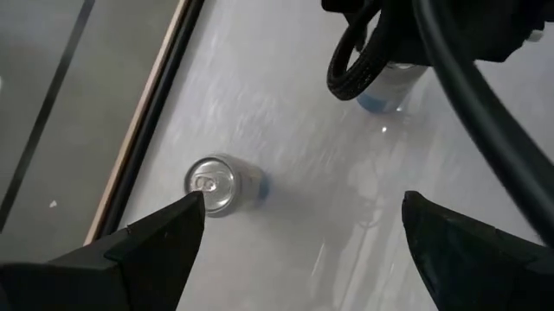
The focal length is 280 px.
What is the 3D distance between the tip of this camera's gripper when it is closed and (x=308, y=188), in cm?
26.1

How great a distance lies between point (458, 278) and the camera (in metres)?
0.076

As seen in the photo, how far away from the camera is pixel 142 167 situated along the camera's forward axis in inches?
16.59

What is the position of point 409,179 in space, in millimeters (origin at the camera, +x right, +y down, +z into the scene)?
(161, 27, 344)

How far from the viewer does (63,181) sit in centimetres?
150.0

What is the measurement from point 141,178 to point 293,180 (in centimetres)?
23.1

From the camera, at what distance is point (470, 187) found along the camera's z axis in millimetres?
329

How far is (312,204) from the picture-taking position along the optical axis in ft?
1.196

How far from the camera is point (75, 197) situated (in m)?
1.475

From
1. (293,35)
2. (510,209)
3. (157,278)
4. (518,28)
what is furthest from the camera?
(293,35)

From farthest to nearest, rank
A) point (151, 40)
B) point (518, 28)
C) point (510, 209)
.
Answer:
point (151, 40) > point (510, 209) > point (518, 28)

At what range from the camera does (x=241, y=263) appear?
0.374 meters

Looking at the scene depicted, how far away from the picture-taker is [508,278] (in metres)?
0.061

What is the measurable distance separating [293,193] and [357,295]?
0.147 m

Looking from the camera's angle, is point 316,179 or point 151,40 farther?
point 151,40

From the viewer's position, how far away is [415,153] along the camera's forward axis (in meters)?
0.346

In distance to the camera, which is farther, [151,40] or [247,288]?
[151,40]

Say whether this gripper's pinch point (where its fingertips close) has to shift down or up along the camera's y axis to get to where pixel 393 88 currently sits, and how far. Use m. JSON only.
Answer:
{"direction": "up", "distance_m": 0.086}

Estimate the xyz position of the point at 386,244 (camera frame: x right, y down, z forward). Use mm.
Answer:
(131, 107, 340)

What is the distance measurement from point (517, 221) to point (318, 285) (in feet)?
0.788

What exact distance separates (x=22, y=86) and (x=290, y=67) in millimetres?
1981

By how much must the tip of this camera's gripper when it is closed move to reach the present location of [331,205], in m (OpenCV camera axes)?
(0.058, 0.042, 0.250)

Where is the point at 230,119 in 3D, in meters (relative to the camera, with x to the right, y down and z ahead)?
(-0.069, -0.055, 0.402)

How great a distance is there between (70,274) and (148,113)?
0.414m

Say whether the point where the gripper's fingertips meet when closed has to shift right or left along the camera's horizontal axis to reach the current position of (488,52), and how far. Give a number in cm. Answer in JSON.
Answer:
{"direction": "right", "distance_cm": 8.1}

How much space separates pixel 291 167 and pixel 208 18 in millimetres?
265

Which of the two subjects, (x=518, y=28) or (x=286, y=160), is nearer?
(x=518, y=28)
